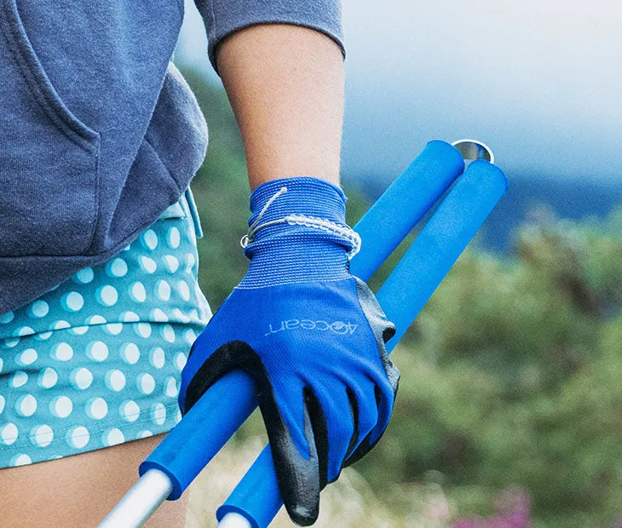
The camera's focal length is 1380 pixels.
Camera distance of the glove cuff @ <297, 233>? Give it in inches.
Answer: Roughly 35.8 in.
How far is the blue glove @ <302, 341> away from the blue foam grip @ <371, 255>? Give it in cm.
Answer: It's about 13.4 cm.
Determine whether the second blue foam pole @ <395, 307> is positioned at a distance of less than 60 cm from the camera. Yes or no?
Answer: No
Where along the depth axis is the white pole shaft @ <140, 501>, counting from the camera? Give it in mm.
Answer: 816 mm from the camera.
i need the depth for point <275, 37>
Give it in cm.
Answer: 94.6 cm or so.
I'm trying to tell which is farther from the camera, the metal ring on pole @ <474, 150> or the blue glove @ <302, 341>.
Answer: Looks like the metal ring on pole.
